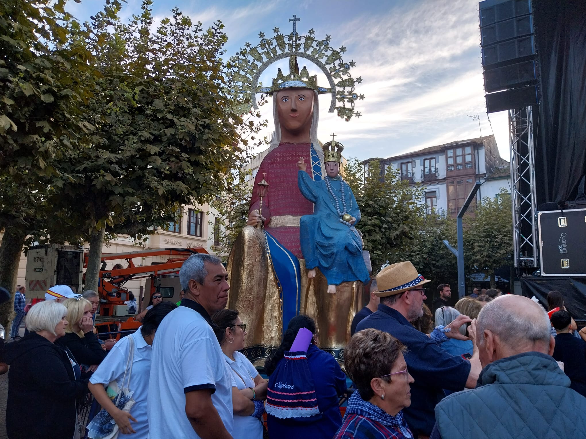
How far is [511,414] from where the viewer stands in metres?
1.68

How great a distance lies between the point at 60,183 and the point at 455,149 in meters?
34.0

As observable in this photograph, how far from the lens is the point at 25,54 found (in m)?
5.40

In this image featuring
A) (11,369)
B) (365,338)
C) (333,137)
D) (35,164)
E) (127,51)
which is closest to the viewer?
(365,338)

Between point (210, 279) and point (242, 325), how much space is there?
1.04 metres

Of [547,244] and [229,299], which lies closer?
[229,299]

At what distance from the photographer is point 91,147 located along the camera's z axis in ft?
29.3

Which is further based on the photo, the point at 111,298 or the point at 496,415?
the point at 111,298

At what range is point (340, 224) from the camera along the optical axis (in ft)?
20.9

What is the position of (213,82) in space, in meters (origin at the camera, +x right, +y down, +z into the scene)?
(-1.56, -2.71, 9.85)

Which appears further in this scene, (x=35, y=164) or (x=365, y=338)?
(x=35, y=164)

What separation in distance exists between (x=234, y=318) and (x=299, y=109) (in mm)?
4296

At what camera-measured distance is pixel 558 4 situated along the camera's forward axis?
11.3m

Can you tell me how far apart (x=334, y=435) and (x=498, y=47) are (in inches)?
430

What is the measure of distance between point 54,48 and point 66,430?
476 centimetres

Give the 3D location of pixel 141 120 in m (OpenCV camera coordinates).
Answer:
(-2.81, -1.84, 9.25)

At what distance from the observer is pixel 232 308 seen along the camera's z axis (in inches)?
234

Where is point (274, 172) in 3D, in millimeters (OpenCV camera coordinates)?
(-252, -650, 6926)

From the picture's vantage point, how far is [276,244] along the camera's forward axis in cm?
623

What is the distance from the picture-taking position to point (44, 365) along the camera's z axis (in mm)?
3383

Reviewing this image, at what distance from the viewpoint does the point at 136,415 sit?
310 cm

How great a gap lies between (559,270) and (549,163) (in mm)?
2551

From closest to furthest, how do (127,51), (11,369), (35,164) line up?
(11,369), (35,164), (127,51)
